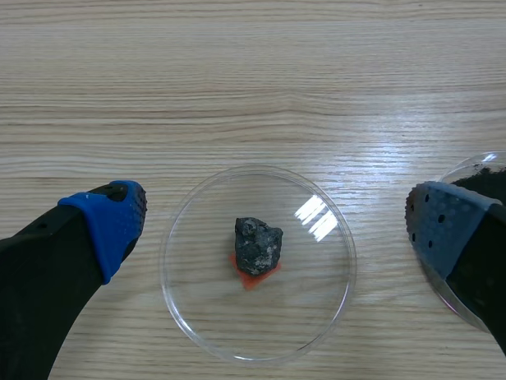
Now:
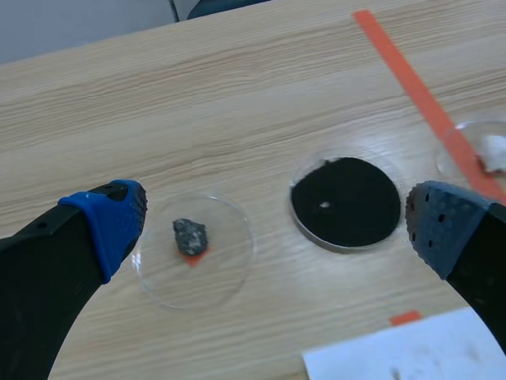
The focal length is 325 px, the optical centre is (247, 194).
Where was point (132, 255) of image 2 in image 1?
[160, 244]
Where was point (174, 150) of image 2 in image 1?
[248, 88]
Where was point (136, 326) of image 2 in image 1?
[151, 360]
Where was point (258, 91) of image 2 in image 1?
[393, 22]
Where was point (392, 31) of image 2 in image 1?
out of view
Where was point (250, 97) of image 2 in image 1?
[380, 29]
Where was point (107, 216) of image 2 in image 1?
on the gripper
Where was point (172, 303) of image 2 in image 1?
[209, 338]
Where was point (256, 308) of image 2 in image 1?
out of view
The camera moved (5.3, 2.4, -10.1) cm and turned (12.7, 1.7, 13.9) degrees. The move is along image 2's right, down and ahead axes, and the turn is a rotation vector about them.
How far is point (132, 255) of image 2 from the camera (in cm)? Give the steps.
Same point in image 1: (160, 244)
Lens distortion: small
With the camera's turn undone = (160, 244) rotated by (-12.7, -1.7, -13.9) degrees = (168, 345)
Disparity in y = 345 − 255 = 90 px
Pixels from centre = 345 − 194 = 151 px
Depth = (focal length × move down − pixels from centre × move ahead) / disparity = (325 × 2.4 − 151 × (-10.1)) / 90 = (780 − (-1525.1)) / 90 = 2305.1 / 90 = 25.6 cm
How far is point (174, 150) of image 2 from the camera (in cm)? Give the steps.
Same point in image 1: (248, 88)
Lens distortion: small
With the camera's turn undone = (248, 88) rotated by (-12.7, -1.7, -13.9) degrees = (223, 167)
Disparity in x = 223 − 174 = 49 px
Pixels from centre = 223 − 247 = -24 px
Depth = (focal length × move right − pixels from centre × move ahead) / disparity = (325 × 5.3 − (-24) × (-10.1)) / 49 = (1722.5 − 242.4) / 49 = 1480.1 / 49 = 30.2 cm
